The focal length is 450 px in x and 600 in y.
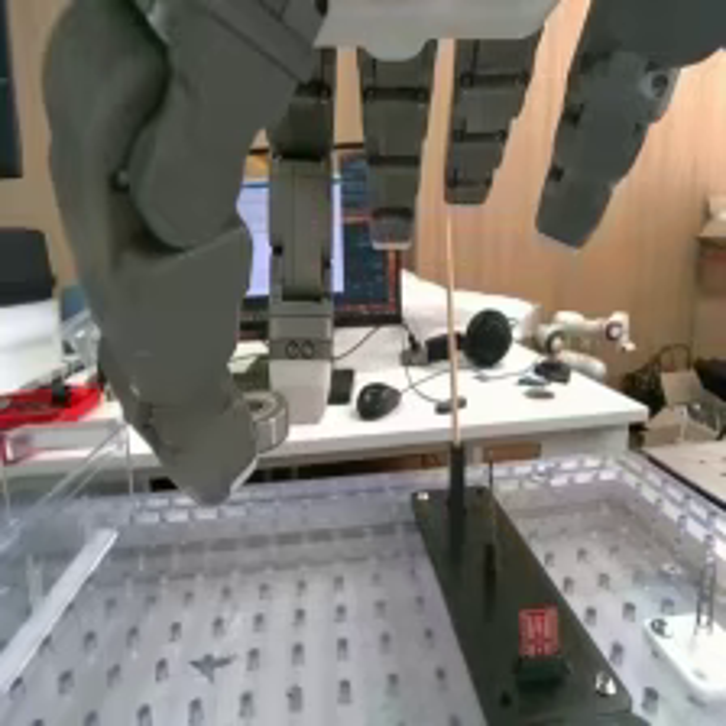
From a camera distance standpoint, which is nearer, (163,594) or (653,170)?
(163,594)

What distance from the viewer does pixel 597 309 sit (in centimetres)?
278.1

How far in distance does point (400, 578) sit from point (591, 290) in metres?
2.853

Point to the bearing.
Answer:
(267, 419)

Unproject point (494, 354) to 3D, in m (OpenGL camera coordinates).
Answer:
(0.289, 0.011, -1.014)

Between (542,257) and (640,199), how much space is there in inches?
28.32

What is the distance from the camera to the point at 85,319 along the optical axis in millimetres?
1008

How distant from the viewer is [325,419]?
0.766 metres

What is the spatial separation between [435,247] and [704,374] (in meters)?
1.447

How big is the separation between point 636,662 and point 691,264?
10.788 feet

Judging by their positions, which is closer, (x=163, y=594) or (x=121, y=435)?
(x=163, y=594)

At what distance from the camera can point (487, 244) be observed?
2.540 m

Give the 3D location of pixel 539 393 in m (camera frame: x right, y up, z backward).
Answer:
(0.329, -0.047, -0.848)

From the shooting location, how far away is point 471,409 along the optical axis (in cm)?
78.6

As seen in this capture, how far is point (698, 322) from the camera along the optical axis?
286.6 cm

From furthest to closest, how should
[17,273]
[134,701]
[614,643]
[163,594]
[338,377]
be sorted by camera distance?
[17,273], [338,377], [163,594], [614,643], [134,701]

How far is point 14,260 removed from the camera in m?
1.061

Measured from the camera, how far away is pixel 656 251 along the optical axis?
9.107ft
